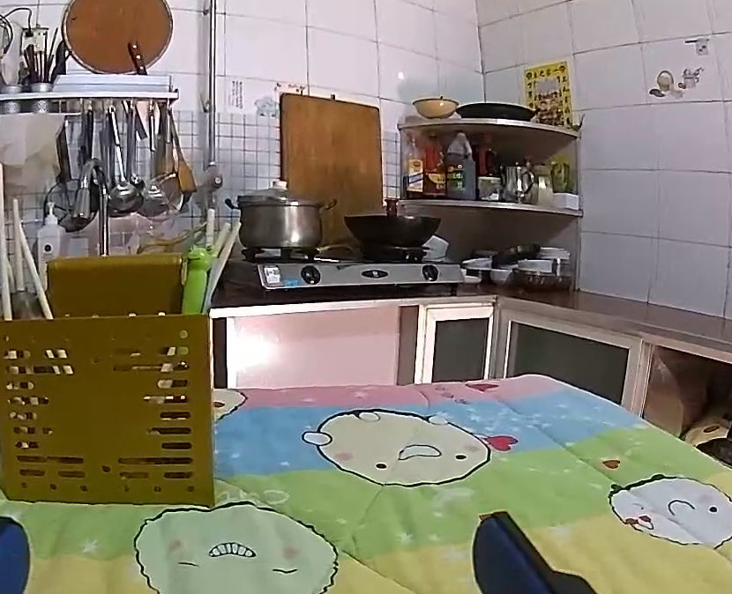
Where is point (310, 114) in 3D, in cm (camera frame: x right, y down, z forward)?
(-18.1, -67.9, 193.3)

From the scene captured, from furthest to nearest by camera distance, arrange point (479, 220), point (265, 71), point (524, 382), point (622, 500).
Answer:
1. point (479, 220)
2. point (265, 71)
3. point (524, 382)
4. point (622, 500)

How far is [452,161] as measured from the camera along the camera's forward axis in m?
2.141

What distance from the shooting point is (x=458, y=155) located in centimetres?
212.8

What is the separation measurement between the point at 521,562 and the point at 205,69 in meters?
1.897

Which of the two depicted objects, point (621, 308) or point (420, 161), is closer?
point (621, 308)

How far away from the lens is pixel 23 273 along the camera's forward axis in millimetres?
355

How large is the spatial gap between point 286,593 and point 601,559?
0.589ft

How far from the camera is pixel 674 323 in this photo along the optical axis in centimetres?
140.6

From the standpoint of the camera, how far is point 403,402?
21.15 inches

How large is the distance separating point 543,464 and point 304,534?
0.659 feet

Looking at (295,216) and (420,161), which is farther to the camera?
(420,161)

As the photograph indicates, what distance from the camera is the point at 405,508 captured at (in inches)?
13.11

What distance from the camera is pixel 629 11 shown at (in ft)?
5.738

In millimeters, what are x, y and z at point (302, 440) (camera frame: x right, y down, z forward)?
(-51, 119, 439)

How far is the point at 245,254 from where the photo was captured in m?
1.541

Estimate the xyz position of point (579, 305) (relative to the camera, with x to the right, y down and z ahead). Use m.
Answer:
(0.679, 0.011, 1.625)

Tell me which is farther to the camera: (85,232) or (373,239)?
(373,239)

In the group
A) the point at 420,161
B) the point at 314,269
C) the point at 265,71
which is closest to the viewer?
the point at 314,269

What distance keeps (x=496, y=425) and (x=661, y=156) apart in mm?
1740

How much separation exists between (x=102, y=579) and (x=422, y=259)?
161.1 cm

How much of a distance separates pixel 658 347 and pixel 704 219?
0.674 meters

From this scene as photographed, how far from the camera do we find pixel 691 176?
1660 mm
